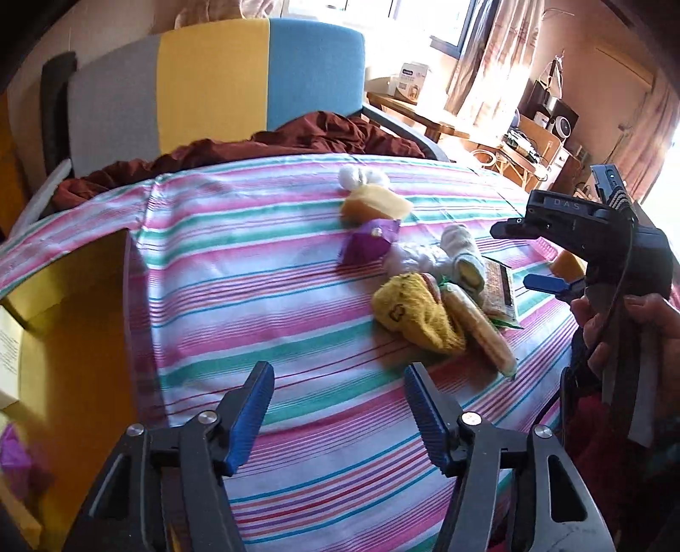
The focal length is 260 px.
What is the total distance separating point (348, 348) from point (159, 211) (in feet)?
0.970

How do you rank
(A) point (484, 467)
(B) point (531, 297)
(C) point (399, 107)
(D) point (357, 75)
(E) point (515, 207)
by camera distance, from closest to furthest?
(A) point (484, 467) → (B) point (531, 297) → (E) point (515, 207) → (D) point (357, 75) → (C) point (399, 107)

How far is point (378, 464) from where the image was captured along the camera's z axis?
0.482 ft

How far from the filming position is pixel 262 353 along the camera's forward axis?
0.609 feet

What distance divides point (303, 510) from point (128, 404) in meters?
0.120

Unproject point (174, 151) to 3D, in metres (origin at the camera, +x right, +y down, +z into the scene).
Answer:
(-0.278, -0.247, 0.326)

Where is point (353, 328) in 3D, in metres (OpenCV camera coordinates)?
(0.013, 0.026, 0.214)

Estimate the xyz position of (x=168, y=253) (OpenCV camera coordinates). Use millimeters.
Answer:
(-183, -47, 235)

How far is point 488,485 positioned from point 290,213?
1.005 ft

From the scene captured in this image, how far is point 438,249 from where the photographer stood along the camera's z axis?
0.795 feet

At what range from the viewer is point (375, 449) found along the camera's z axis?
15.4 centimetres

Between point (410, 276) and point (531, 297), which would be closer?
point (410, 276)

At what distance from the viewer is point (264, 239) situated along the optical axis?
0.260m

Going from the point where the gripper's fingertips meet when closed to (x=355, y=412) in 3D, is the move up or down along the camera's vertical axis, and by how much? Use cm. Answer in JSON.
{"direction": "down", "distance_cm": 4.5}

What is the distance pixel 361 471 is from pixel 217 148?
46.2 centimetres

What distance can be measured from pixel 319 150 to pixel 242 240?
0.287 metres

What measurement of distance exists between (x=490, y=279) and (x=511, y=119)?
166.8cm

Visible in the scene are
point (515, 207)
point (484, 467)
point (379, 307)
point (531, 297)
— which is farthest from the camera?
point (515, 207)

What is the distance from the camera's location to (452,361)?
20.7cm

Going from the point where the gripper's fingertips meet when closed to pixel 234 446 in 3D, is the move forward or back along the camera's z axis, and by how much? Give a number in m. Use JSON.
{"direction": "back", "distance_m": 0.064}

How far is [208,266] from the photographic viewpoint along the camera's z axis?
225 millimetres

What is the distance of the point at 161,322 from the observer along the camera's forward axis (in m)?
0.188

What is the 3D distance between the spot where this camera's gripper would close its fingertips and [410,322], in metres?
0.073

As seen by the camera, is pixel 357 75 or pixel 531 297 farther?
pixel 357 75

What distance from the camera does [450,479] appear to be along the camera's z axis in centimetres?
14.3

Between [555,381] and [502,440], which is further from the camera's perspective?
[555,381]

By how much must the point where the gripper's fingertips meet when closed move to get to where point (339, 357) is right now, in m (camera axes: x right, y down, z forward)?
(0.001, 0.011, 0.065)
